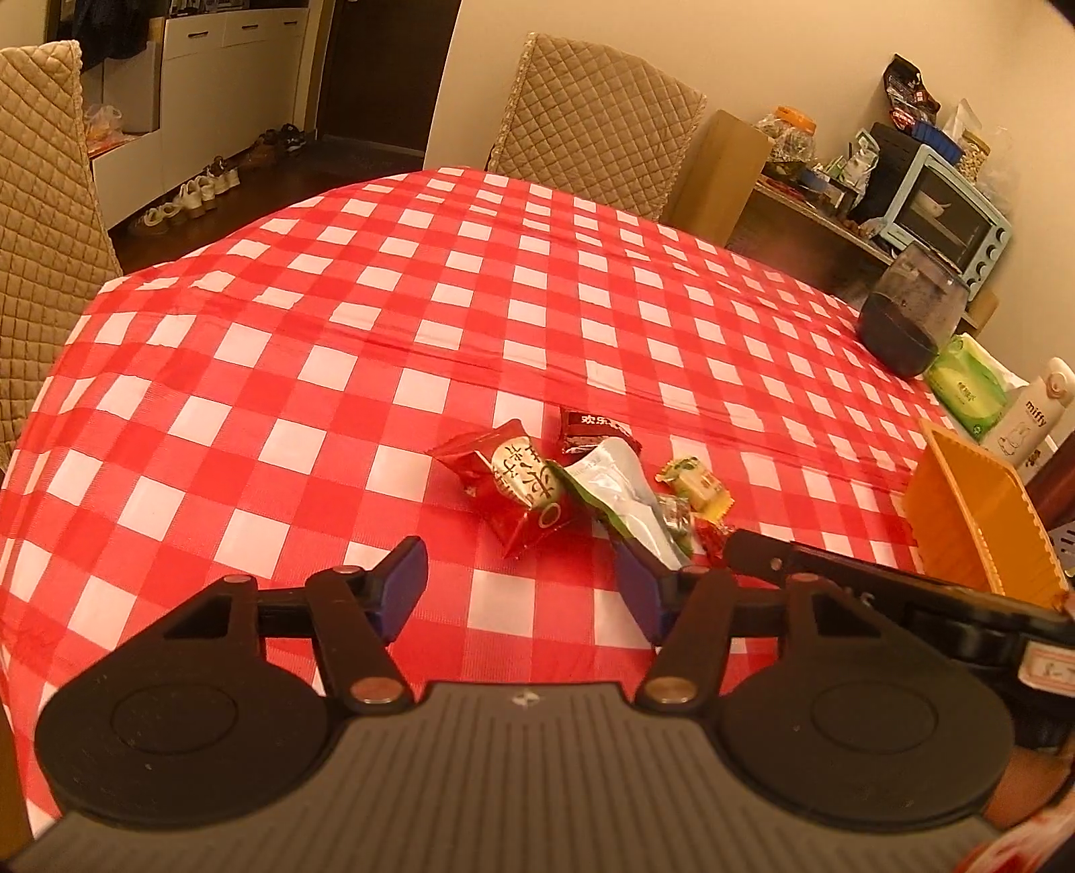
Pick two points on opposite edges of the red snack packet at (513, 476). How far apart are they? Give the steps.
Real size ≈ 3.6 cm
Opposite edges: (475, 502), (542, 457)
Size in pixels = sqrt((542 - 475)^2 + (502 - 457)^2) = 81 px
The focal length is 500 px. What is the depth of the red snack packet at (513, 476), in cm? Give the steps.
Depth = focal length * real size / size in pixels = 500 * 3.6 / 81 = 22.2 cm
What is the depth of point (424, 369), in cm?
28.5
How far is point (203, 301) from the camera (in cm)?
26.9
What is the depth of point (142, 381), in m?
0.221
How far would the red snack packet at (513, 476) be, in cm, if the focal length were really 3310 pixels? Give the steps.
Depth = focal length * real size / size in pixels = 3310 * 3.6 / 81 = 147.1 cm
